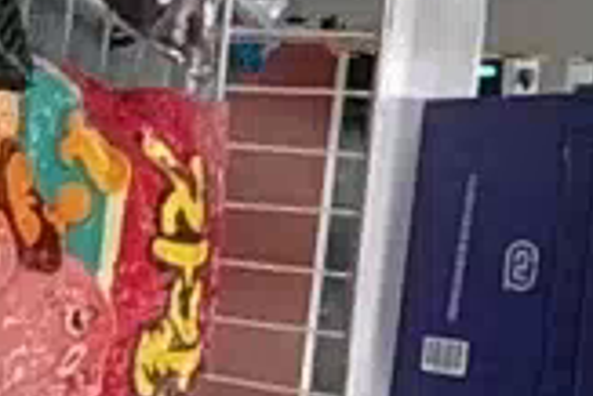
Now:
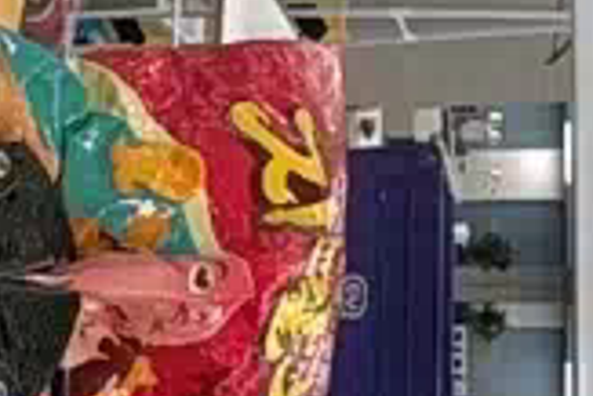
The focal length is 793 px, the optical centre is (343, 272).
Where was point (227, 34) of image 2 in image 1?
out of view
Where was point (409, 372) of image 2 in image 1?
[580, 358]
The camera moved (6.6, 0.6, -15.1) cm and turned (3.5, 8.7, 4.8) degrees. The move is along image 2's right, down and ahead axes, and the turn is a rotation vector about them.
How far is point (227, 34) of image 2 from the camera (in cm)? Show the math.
In image 1: out of view, so can't triangulate
Depth by eye ≈ 126.8 cm
